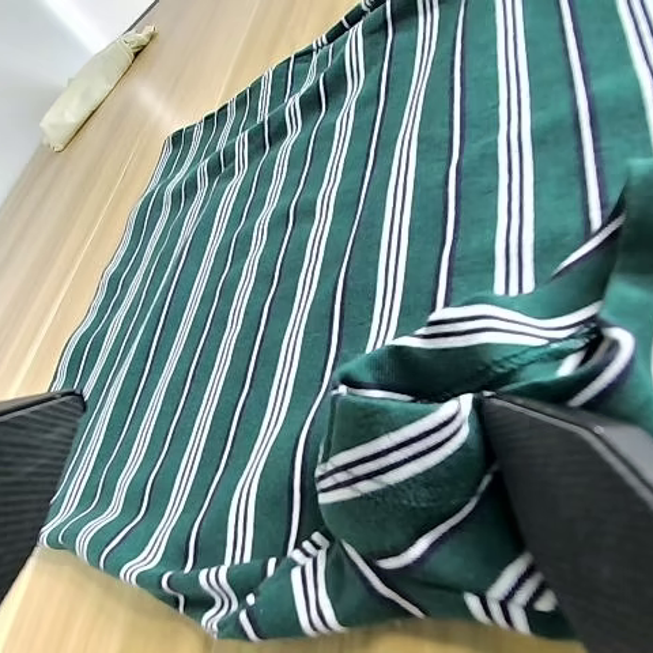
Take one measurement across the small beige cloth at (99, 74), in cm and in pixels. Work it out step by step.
Actual span ≈ 20.1 cm
Edges: (44, 142), (133, 33)
Span in the image = √((133 − 44)² + (142 − 33)²) = 141 px
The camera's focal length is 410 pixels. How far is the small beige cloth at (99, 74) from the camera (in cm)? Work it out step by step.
Distance from the camera = focal length × actual span / span in the image = 410 × 20.1 / 141 = 58.4 cm
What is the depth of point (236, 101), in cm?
29.5
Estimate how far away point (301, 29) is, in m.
0.290
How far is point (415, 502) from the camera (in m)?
0.094
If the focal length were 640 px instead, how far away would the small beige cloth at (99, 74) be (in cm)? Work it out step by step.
Distance from the camera = focal length × actual span / span in the image = 640 × 20.1 / 141 = 91.2 cm
